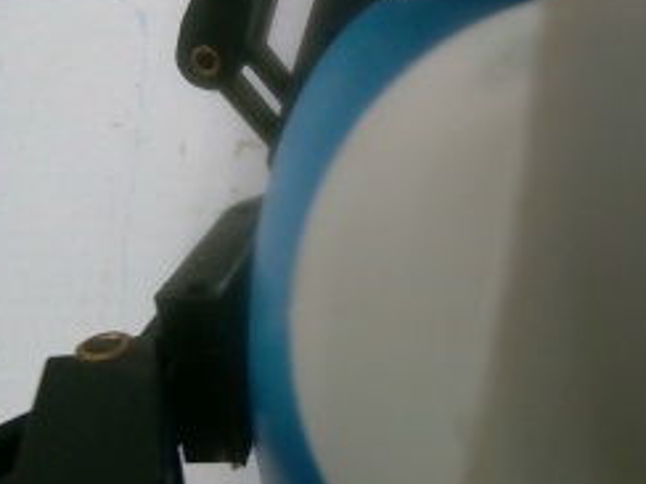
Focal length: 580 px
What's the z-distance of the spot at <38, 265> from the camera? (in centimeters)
32.4 centimeters
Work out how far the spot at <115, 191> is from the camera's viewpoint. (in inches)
12.5 inches
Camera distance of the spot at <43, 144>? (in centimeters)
32.7 centimeters
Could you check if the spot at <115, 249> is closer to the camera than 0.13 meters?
Nope
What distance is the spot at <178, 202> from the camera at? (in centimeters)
31.1 centimeters
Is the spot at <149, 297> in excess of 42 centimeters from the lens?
Nope
